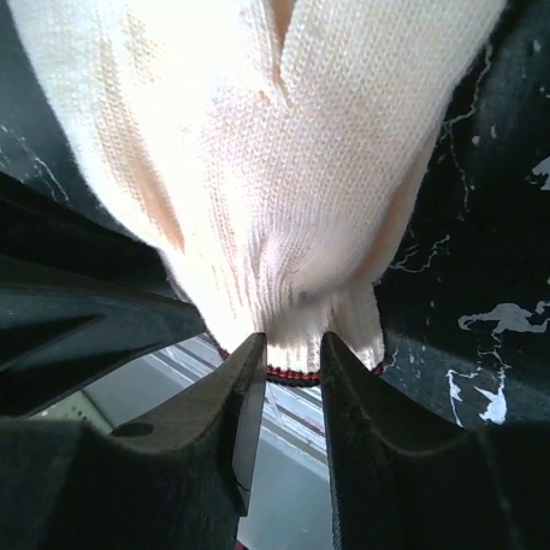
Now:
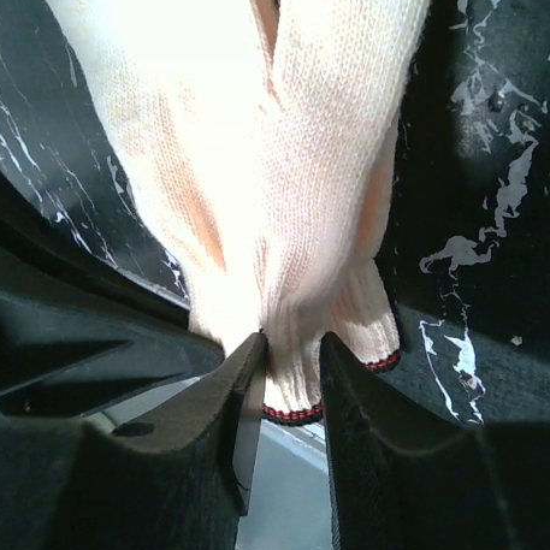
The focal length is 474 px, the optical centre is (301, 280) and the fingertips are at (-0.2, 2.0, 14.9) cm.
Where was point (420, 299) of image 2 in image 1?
[452, 350]
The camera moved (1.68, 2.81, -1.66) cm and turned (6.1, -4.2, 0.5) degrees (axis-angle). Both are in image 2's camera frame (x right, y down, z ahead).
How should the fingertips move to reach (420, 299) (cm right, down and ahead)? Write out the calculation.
Same point in image 1: (452, 350)
Lens distortion: small
Corrected for the turn = (452, 350) rotated by (-6.1, 4.2, -0.5) degrees = (496, 404)
Shift in y = 404 − 299 = 105 px
Pixels from centre = 404 − 280 = 124 px
Depth = (focal length × move down − pixels from centre × move ahead) / shift = (474 × 2.81 − 124 × (-1.66)) / 105 = (1331.94 − (-205.84)) / 105 = 1537.78 / 105 = 14.6 cm
Right of the camera = (x − centre x) × depth / focal length = (420 − 301) × 14.6 / 474 = 3.7 cm
Down from the camera = (y − centre y) × depth / focal length = (299 − 280) × 14.6 / 474 = 0.6 cm
Offset = (right, down, depth) − fingertips = (3.7, 0.6, 14.6) − (-0.2, 2.0, 14.9) = (3.9, -1.4, -0.3) cm
Would closing now pinch that exact spot? maybe
